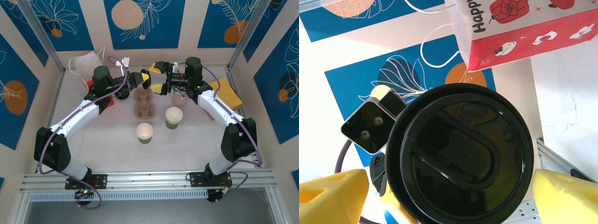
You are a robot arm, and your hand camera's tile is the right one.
How far is the black lid at column 462, row 153 from where the picture was taken? Round it.
Answer: roughly 9 centimeters
